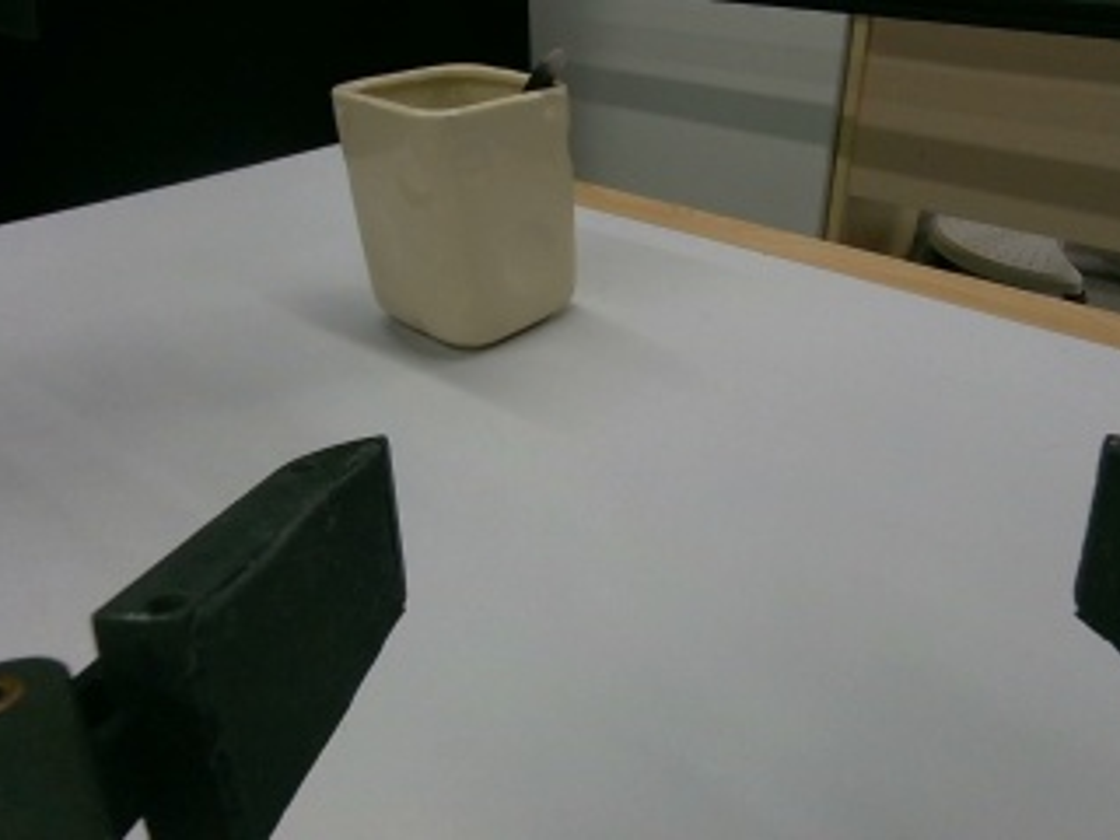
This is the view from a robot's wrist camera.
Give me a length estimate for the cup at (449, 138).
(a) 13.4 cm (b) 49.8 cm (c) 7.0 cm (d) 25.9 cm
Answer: (a)
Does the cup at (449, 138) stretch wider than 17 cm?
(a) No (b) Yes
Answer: (a)
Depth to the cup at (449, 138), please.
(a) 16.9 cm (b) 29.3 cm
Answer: (b)
